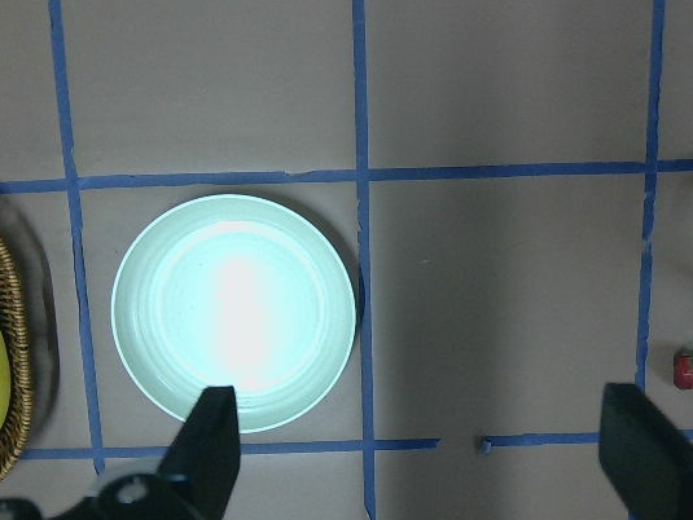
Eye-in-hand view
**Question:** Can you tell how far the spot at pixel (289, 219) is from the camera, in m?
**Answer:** 0.49 meters or so.

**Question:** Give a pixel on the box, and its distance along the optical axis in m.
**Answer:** I'd need a view that shows the box, and this one doesn't.

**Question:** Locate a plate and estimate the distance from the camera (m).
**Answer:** (236, 311), 0.51 meters

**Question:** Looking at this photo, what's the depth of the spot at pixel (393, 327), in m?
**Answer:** Estimated at 0.51 meters.

